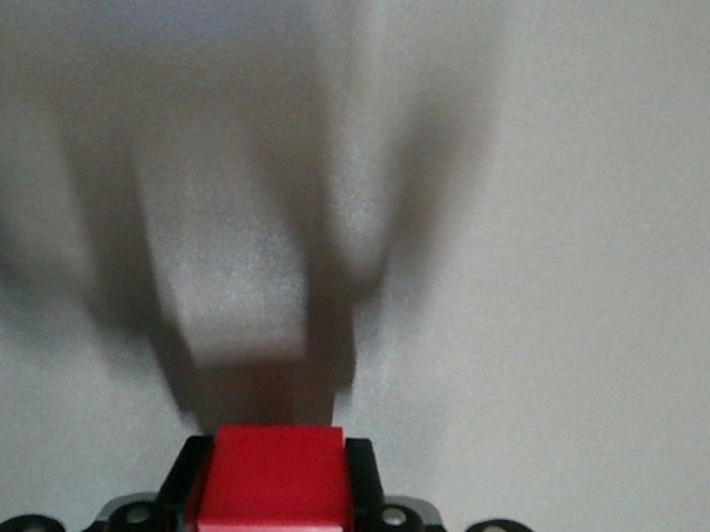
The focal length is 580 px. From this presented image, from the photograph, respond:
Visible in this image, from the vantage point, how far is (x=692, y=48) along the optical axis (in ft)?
0.405

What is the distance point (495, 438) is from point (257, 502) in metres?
0.089

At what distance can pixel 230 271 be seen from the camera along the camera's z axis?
138 millimetres

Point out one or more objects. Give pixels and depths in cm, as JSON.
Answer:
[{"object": "red cube", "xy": [268, 520], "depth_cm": 12.0}]

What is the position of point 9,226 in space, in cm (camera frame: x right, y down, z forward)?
(-7.7, -0.9, 12.4)

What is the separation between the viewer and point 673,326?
6.54 inches

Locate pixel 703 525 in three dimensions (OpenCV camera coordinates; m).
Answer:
(0.129, 0.097, 0.221)

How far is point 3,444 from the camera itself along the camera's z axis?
158 millimetres

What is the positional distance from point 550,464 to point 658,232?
0.287ft

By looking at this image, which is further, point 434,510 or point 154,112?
point 434,510

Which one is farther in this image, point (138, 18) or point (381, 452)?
point (381, 452)

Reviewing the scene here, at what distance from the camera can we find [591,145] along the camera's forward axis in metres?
0.132

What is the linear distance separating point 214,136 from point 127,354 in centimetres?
6.5

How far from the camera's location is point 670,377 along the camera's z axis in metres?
0.177

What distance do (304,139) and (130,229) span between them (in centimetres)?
4.5

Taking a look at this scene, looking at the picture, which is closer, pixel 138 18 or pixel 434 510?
pixel 138 18

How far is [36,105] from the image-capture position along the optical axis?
0.112 m

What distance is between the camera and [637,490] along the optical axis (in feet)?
0.677
